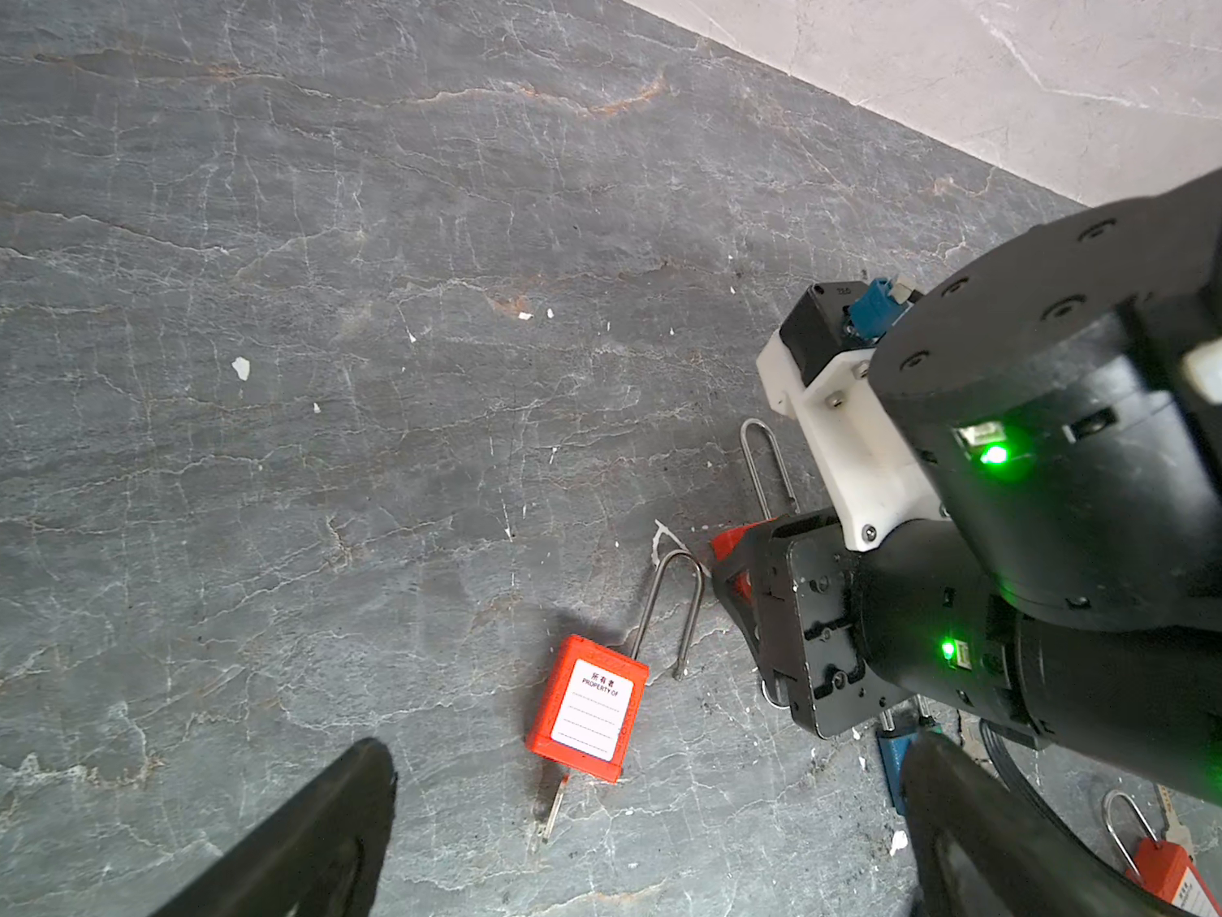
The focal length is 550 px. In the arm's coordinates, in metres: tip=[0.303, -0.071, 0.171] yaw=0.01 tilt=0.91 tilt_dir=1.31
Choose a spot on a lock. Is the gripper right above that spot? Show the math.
Lock: at (1163, 871)
Spot straight below the gripper: (526, 740)
Gap right in the image ≈ 0.363 m
Gap up in the image ≈ -0.070 m
Image right, in the arm's axes = (cos(yaw), sin(yaw)) = (cos(0.01), sin(0.01)) = (1.000, 0.010)
Image up, in the arm's axes = (-sin(yaw), cos(yaw)) = (-0.010, 1.000)
Move = gap right * image right + gap up * image up = 0.363 * (1.000, 0.010) + (-0.070) * (-0.010, 1.000) = (0.364, -0.066) m
New position = tip + move = (0.303, -0.071) + (0.364, -0.066) = (0.667, -0.137) m
Length of the move = sqrt(0.364^2 + (-0.066)^2) = 0.370 m
Lined up (within 0.02 m)? 0.370 >= 0.02, so no
